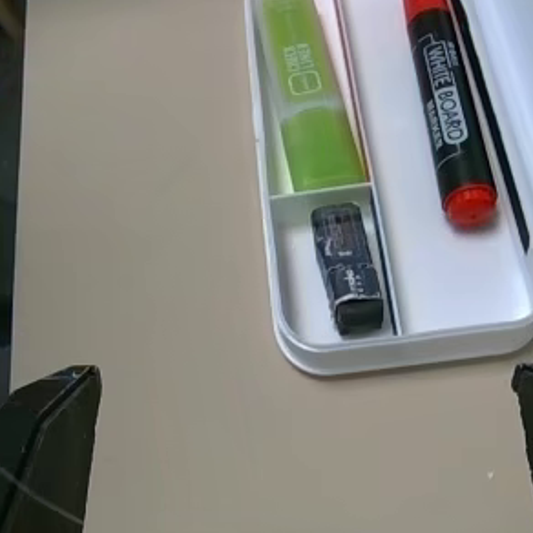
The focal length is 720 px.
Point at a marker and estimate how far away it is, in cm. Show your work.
Pixel: (468, 190)
Opposite edges: (423, 102), (469, 91)
Size in pixels = √((469 − 423)² + (102 − 91)²) = 47 px
True size ≈ 1.6 cm
Depth = focal length × true size ÷ size in pixels = 720 × 1.6 ÷ 47 = 24.5 cm
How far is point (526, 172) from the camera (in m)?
0.240
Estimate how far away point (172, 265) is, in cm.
25.2
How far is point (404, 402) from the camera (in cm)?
22.1
